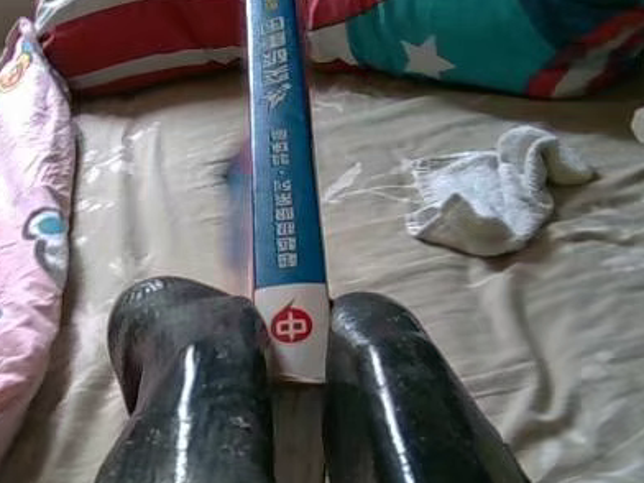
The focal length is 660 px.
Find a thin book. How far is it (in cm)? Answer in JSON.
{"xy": [280, 151], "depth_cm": 10.8}
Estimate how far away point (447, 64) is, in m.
0.771
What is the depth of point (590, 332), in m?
0.513
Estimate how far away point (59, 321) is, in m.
0.624
